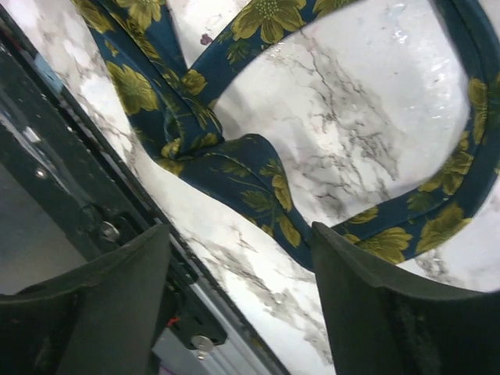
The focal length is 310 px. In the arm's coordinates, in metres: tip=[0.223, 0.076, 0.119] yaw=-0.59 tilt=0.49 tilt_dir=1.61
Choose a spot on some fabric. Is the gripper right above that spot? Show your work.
Fabric: at (169, 99)
Where the gripper would land: (255, 203)
Error right in the image ≈ -0.061 m
Error up in the image ≈ 0.050 m
Image right, in the arm's axes = (cos(yaw), sin(yaw)) = (cos(-0.59), sin(-0.59)) = (0.831, -0.556)
Image up, in the arm's axes = (-sin(yaw), cos(yaw)) = (0.556, 0.831)
Move = error right × image right + error up × image up = -0.061 × (0.831, -0.556) + 0.050 × (0.556, 0.831) = (-0.023, 0.075) m
Goal = tip + move = (0.223, 0.076) + (-0.023, 0.075) = (0.200, 0.151) m
Distance to move = √((-0.023)² + 0.075²) = 0.078 m
Lined up (within 0.02 m)? 0.078 ≥ 0.02, so no
